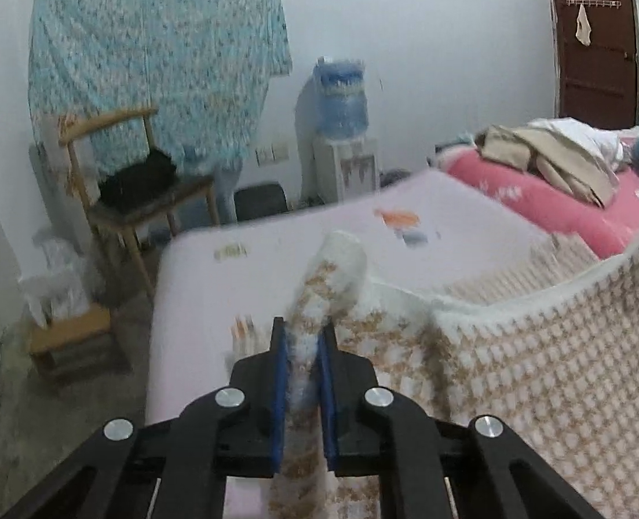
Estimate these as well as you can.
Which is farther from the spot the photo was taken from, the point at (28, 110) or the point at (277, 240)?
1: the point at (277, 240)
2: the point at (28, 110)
2
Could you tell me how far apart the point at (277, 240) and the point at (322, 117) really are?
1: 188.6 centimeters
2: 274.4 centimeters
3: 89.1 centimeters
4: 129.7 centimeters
4
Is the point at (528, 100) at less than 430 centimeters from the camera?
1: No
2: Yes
2
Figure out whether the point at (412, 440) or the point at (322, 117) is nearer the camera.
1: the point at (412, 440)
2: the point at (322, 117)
1
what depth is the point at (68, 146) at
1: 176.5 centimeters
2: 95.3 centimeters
2
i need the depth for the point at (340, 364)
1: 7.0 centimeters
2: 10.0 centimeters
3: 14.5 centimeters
2
